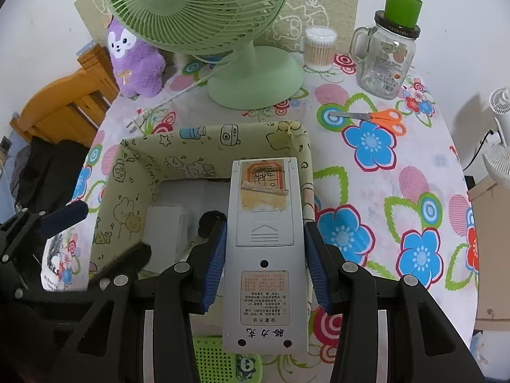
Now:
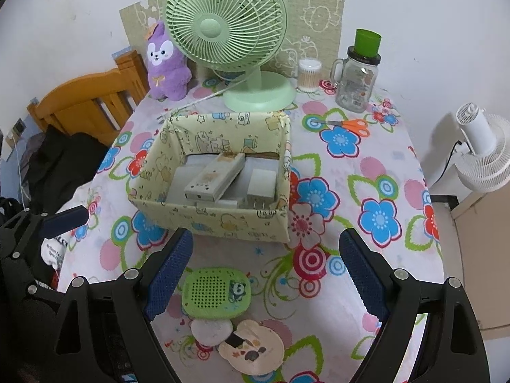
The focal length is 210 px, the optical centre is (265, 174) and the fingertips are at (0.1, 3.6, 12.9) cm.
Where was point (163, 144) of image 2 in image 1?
[121, 183]
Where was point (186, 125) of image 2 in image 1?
[147, 150]
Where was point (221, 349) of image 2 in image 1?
out of view
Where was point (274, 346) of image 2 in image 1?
out of view
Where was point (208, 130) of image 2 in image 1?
[179, 154]
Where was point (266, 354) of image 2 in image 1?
out of view
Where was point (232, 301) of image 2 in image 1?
[240, 379]
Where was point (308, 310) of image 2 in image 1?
[330, 373]
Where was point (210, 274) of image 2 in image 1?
[211, 345]
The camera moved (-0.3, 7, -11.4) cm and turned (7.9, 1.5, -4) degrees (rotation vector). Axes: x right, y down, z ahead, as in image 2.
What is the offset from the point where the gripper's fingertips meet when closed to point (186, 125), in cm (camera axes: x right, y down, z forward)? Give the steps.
Match in image 1: (147, 150)
Lens distortion: noticeable, but triangulation still works here
With the camera's turn undone = (147, 150) rotated by (-7.9, -1.5, 4) degrees = (142, 170)
Disparity in y = 170 − 125 = 45 px
Pixels from centre = 170 − 174 = -4 px
Depth = (focal length × move down − pixels from centre × move ahead) ÷ disparity = (210 × 7 − (-4) × (-11.4)) ÷ 45 = (1470 − 45.6) ÷ 45 = 1424.4 ÷ 45 = 31.7 cm
Right of the camera ≈ -12.8 cm
Down from the camera ≈ -8.0 cm
Offset = (right, down, depth) − fingertips = (-12.8, -8.0, 31.7) − (0.1, 3.6, 12.9) = (-12.9, -11.6, 18.8) cm
Between the fingers? no
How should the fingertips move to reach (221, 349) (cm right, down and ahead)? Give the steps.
Match in image 1: out of view, so can't triangulate
Estimated depth ≈ 19.2 cm
Right of the camera ≈ -5.6 cm
Down from the camera ≈ 22.2 cm
Offset = (right, down, depth) − fingertips = (-5.6, 22.2, 19.2) − (0.1, 3.6, 12.9) = (-5.7, 18.6, 6.3) cm
Between the fingers? no
